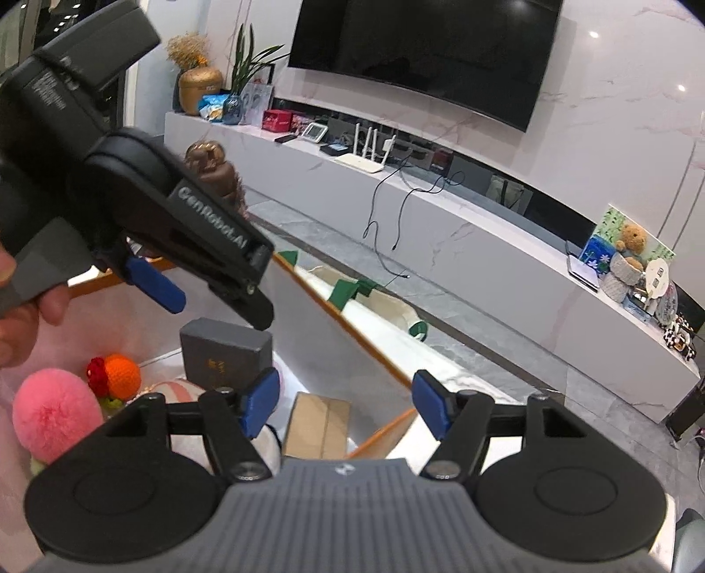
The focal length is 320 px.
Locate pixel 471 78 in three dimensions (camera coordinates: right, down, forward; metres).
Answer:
(0.477, -0.832, 0.995)

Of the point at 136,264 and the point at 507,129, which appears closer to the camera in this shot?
the point at 136,264

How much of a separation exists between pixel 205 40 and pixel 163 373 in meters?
2.49

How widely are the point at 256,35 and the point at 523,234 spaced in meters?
1.85

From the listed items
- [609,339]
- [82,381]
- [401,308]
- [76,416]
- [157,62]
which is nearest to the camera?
[76,416]

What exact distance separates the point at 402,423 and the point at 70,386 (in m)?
0.24

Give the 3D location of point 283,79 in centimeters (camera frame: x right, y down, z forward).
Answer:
(-35.4, -122.6, 154.9)

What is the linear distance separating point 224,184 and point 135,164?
306mm

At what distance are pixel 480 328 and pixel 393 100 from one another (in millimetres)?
1061

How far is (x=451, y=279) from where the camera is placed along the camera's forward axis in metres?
1.26

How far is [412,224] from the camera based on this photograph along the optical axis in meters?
1.25

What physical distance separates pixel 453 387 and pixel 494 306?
951 millimetres

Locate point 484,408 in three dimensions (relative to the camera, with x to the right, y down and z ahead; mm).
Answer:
(39, 32, 84)

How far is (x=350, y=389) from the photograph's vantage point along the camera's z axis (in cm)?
25.4

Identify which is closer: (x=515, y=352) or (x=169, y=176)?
(x=169, y=176)

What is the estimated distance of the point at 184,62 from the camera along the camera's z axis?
1634 mm

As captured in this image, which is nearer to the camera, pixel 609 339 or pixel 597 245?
pixel 609 339

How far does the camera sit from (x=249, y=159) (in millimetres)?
1593

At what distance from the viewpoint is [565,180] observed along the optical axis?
105.1cm

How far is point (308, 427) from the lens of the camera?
0.721 ft

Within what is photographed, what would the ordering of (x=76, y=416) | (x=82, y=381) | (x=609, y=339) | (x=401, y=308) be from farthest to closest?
(x=609, y=339)
(x=401, y=308)
(x=82, y=381)
(x=76, y=416)

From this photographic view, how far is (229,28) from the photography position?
1529 mm

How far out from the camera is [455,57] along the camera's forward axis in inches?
38.59
